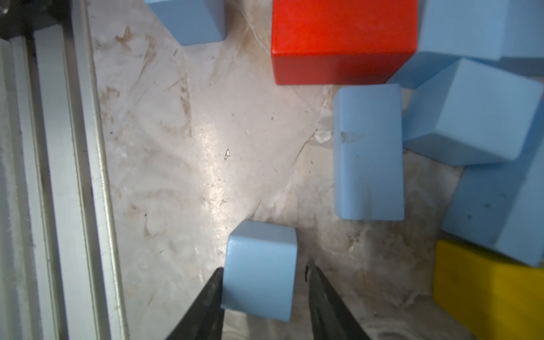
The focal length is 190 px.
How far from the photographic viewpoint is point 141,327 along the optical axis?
0.379 feet

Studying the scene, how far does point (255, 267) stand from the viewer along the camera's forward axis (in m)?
0.08

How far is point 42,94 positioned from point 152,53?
0.270ft

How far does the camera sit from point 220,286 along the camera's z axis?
0.08m

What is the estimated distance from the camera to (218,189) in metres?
0.11

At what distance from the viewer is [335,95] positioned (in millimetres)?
99

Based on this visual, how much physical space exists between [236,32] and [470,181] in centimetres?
14.5

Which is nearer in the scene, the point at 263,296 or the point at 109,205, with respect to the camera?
the point at 263,296

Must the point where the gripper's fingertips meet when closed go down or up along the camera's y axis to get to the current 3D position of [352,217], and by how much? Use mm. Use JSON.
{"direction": "up", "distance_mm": 29}

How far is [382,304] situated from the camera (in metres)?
0.10

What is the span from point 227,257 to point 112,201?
0.296 feet

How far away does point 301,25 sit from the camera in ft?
0.27

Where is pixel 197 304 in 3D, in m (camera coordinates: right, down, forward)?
(-0.026, 0.046, 0.070)

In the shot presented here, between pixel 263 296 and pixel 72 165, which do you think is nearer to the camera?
pixel 263 296

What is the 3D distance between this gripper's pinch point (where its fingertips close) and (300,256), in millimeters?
21

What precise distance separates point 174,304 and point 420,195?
0.495ft

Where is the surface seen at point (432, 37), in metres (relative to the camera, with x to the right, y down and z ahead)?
(0.065, -0.048, 0.075)

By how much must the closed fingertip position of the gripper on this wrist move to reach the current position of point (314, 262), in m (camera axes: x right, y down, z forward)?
(0.025, -0.003, 0.010)

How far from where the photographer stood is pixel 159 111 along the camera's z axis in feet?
0.39

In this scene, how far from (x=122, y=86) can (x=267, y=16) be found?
3.93 inches

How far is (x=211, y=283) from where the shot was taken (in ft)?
0.27

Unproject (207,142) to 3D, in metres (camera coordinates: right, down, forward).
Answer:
(-0.037, -0.015, 0.115)

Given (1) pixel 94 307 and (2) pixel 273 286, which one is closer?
(2) pixel 273 286

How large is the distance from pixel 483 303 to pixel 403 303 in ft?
0.11

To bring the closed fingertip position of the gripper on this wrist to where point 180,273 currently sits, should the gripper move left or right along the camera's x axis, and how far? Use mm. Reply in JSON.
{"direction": "left", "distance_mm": 53}
